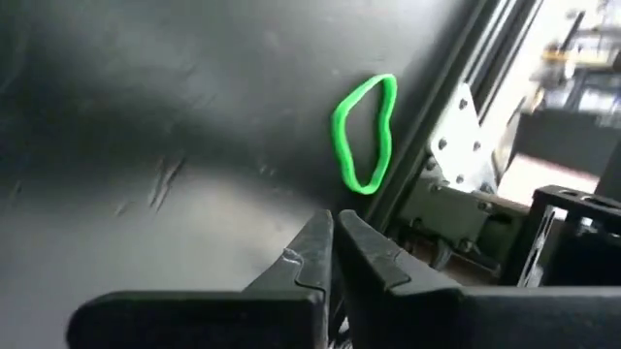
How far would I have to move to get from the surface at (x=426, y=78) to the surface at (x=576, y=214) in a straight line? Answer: 112 millimetres
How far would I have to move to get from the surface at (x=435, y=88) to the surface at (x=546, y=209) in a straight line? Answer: 98 millimetres
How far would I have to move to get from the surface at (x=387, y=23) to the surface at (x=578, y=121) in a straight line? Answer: 3758 millimetres
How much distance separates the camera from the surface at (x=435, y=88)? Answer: 206 millimetres
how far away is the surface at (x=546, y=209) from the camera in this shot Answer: 146 millimetres
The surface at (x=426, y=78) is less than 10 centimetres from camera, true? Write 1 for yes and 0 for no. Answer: 0
